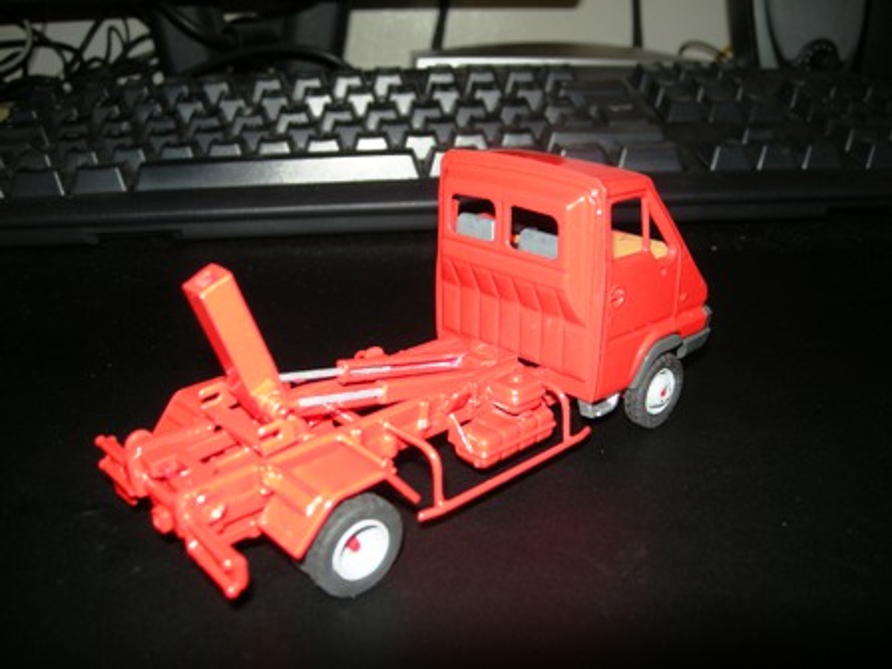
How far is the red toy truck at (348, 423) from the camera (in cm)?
16.4
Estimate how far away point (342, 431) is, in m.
0.141
